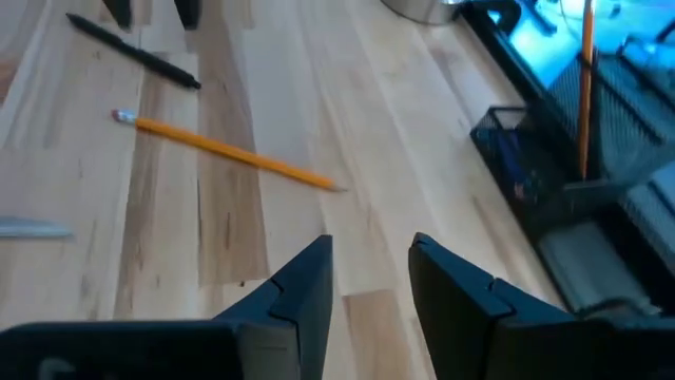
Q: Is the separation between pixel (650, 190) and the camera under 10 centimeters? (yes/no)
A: no
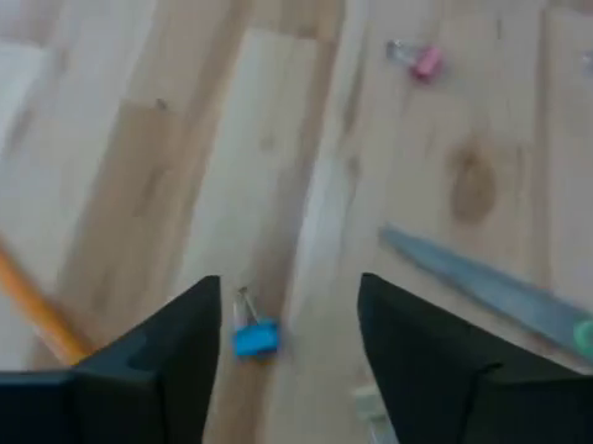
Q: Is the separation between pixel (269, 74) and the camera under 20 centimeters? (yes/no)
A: yes
